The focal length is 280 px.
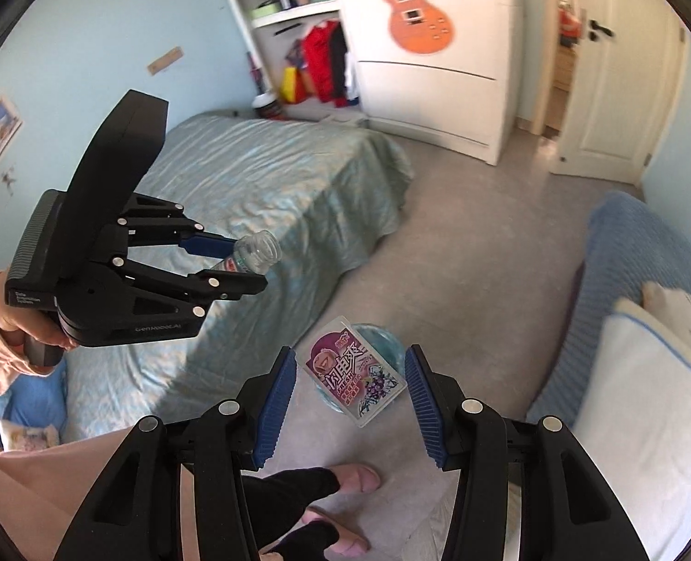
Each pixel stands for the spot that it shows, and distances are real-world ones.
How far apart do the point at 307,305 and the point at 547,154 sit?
64.71 inches

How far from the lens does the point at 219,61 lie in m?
1.372

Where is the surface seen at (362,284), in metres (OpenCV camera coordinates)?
(0.067, 0.014, 1.092)

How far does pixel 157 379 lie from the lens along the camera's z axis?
576 millimetres

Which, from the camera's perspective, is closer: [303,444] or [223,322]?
[223,322]

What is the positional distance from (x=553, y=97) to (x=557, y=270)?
1.274m

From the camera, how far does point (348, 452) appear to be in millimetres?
803

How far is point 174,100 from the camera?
1325mm

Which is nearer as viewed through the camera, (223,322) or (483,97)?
(223,322)

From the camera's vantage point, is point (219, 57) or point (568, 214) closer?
point (568, 214)

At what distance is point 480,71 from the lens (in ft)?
3.009

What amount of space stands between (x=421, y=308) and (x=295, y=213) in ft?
1.831

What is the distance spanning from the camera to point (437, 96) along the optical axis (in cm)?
117.9

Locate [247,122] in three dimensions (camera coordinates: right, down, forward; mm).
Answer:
(-459, -733, 1112)

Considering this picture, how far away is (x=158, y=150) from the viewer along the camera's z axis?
0.075 meters

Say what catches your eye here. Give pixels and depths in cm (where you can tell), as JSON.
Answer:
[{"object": "round blue bin", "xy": [388, 345], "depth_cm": 73.0}, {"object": "white mattress", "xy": [646, 426]}, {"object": "white wardrobe", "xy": [439, 67], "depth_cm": 102.5}, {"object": "green-covered bed", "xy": [273, 186], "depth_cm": 79.8}, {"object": "flat purple snack packet", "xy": [354, 371]}]

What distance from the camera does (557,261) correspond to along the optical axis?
0.960 m

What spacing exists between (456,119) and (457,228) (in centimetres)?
63.5
